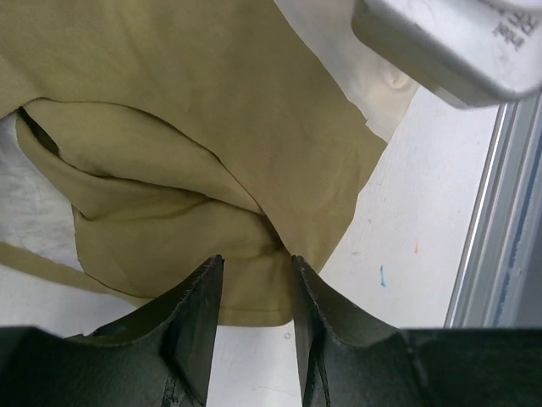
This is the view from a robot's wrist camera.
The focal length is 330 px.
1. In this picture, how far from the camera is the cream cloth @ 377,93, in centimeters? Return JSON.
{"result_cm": 21.4}
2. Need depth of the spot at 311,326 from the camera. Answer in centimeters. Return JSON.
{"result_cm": 8.0}
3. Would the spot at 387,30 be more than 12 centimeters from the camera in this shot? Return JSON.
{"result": false}
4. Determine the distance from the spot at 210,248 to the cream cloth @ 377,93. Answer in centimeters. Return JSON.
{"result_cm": 14.4}
